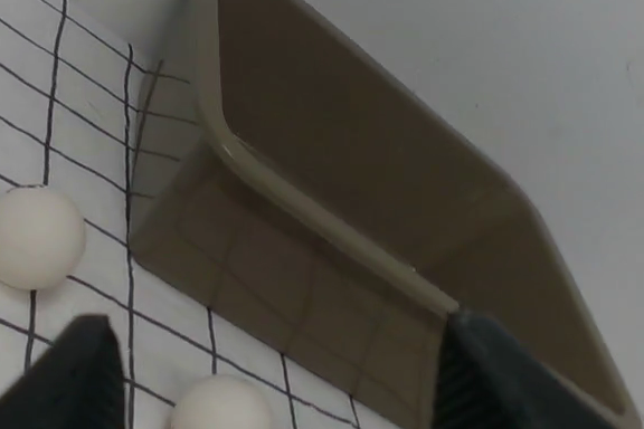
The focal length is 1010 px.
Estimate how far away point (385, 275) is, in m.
0.43
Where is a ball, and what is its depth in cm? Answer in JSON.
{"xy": [34, 229], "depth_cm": 37.0}
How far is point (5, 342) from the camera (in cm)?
36.5
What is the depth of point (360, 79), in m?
0.61
